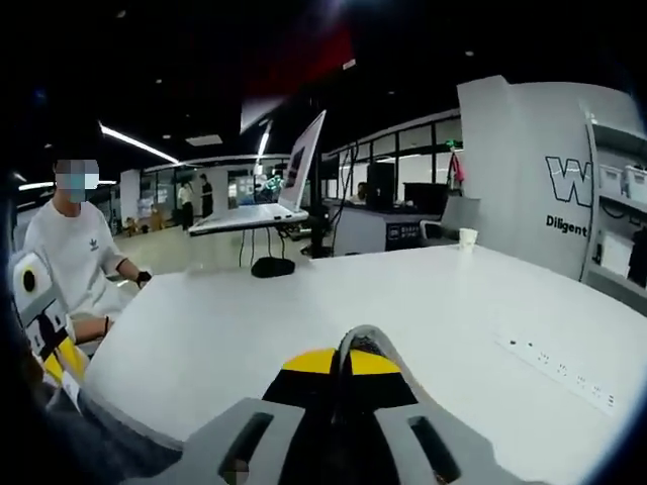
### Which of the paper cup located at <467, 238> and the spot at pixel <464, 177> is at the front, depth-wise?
the paper cup located at <467, 238>

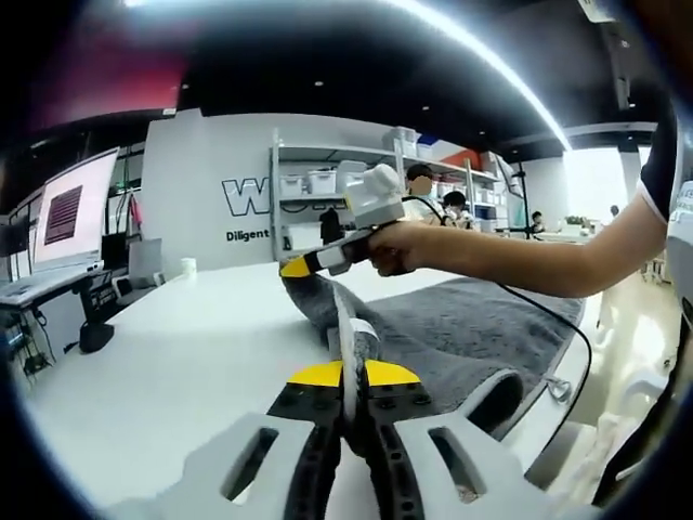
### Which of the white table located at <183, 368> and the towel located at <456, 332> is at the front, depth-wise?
the white table

